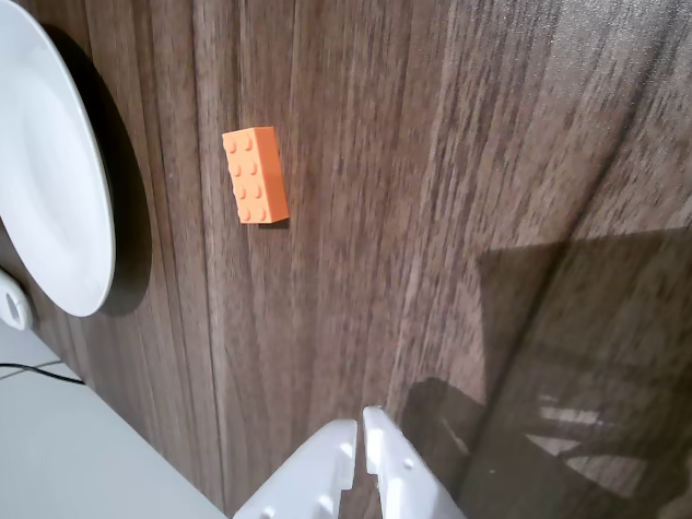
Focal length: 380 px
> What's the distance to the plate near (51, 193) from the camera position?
26.1 centimetres
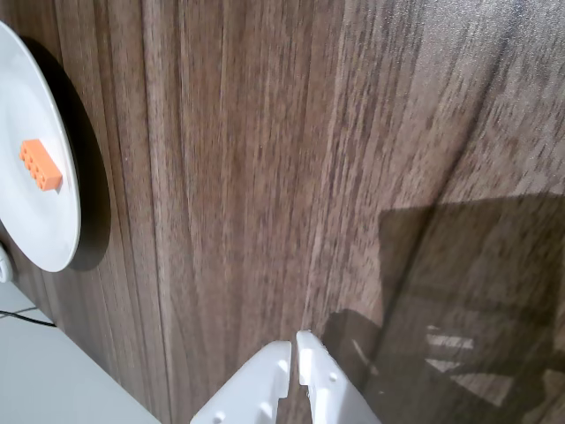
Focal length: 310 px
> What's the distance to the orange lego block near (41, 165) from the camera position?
22.2 centimetres
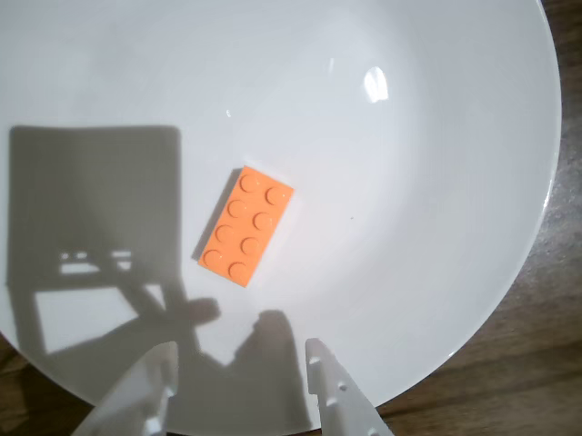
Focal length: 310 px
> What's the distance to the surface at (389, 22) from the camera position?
11.1 centimetres
